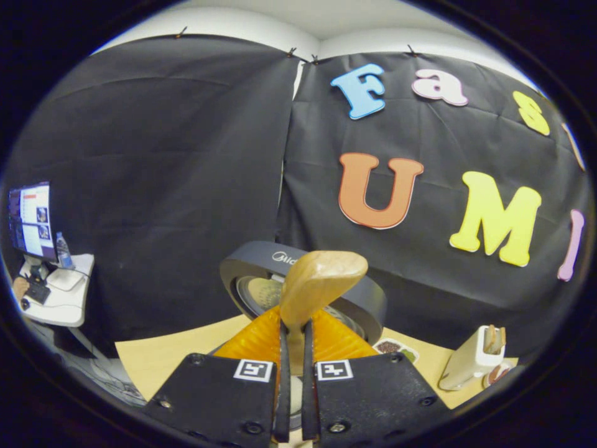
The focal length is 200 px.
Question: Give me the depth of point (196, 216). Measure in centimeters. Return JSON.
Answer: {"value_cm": 89.4}

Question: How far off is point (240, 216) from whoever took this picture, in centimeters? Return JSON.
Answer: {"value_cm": 88.6}

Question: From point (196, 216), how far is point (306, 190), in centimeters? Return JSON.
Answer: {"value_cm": 54.6}

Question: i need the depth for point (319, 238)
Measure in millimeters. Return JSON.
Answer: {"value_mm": 792}

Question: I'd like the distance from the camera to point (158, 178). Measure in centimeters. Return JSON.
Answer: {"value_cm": 76.7}

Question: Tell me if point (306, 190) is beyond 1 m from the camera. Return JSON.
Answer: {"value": false}

